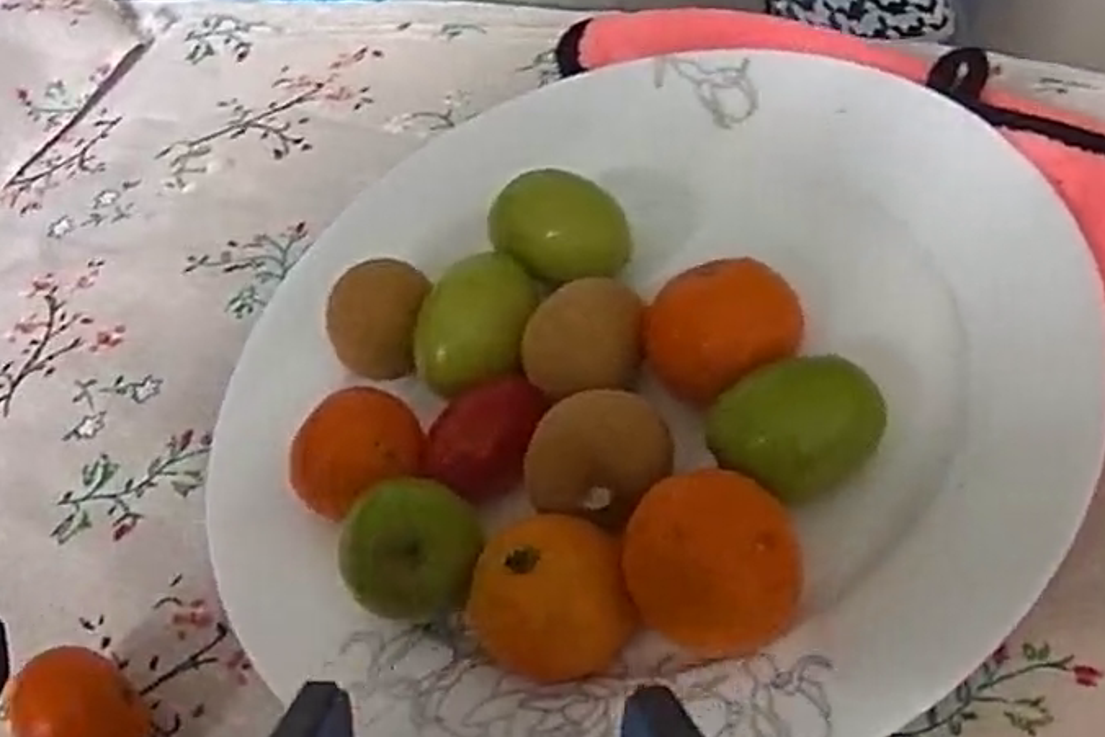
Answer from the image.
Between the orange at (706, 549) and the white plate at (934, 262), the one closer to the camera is the orange.
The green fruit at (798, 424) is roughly 3 cm across.
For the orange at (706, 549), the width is 3 cm.
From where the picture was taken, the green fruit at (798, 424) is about 23 cm away.
